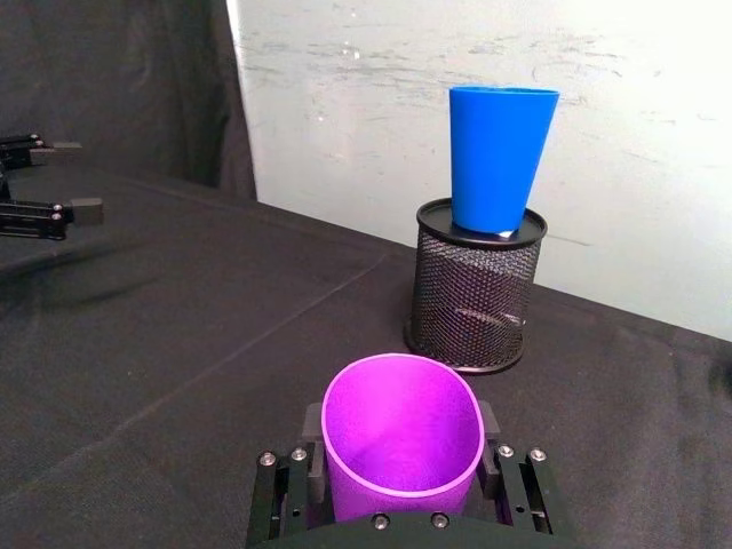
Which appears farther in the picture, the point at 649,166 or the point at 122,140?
the point at 122,140

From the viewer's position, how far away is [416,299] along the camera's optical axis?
319 mm

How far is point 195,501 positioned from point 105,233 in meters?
0.401

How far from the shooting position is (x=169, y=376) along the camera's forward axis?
29.6 cm

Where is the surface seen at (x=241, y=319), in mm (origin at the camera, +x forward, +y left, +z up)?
(360, 99, -35)

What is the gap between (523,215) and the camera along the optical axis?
12.24 inches

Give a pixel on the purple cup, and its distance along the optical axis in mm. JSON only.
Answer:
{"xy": [400, 439], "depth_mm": 174}

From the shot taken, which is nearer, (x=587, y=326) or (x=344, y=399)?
(x=344, y=399)

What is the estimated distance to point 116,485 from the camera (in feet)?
0.727

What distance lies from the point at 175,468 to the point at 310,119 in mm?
773

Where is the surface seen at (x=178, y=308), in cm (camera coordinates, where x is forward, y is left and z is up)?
(37.4, 15.5, -2.7)

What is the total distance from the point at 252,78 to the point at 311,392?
2.778 ft

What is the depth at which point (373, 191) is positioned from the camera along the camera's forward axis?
2.805 ft

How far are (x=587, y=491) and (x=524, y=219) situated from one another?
16.8 cm

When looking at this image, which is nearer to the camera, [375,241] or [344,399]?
[344,399]

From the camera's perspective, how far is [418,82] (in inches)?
28.33

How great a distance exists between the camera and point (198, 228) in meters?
0.536

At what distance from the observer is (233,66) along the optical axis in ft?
3.041
